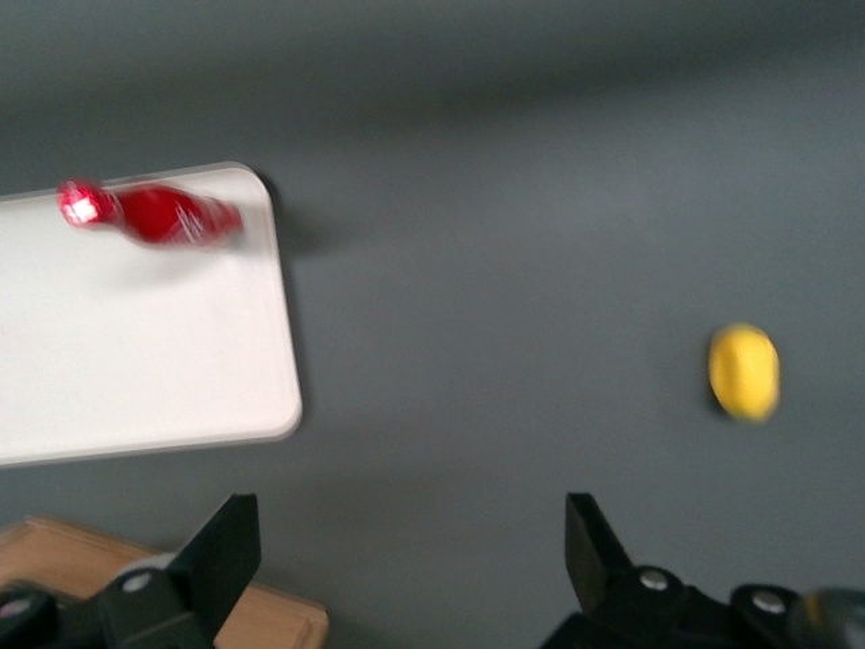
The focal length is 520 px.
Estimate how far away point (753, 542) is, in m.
0.515
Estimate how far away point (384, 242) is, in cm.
50.2
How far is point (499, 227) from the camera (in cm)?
49.6
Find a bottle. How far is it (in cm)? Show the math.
Position in the image: (160, 215)
Endpoints: (148, 242), (151, 184)
Apparent size = √((151 − 148)² + (242 − 184)²) = 58 px
Physical size ≈ 4.3 cm
Distance from the camera = focal length × physical size / apparent size = 520 × 4.3 / 58 = 38.6 cm
